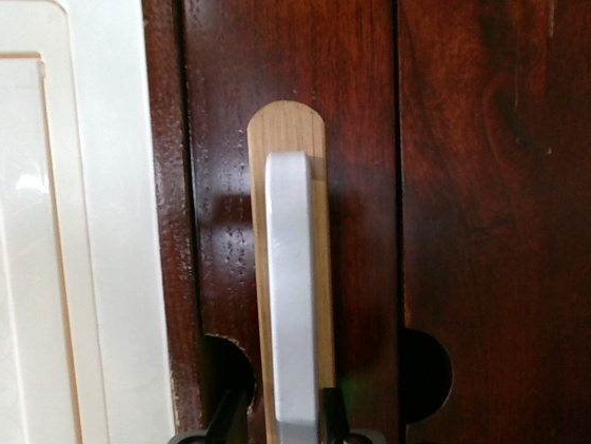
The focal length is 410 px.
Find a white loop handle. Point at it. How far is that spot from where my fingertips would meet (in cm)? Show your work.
Where the fingertips would meet: at (278, 389), depth ≈ 16.3 cm
White loop handle: at (291, 295), depth ≈ 13.2 cm
Ahead = object depth - fingertip depth = 13.2 - 16.3 = -3.1 cm
Right of the fingertips ≈ 0.7 cm
Down from the fingertips ≈ -4.0 cm
Straight-line distance = √(ahead² + right² + down²) = √((-3.1)² + 0.7² + (-4.0)²) = 5.1 cm
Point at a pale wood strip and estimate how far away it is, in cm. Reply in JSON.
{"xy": [284, 127], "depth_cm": 15.4}
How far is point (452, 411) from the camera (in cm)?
17.1
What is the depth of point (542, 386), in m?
0.17
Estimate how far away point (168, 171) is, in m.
0.16
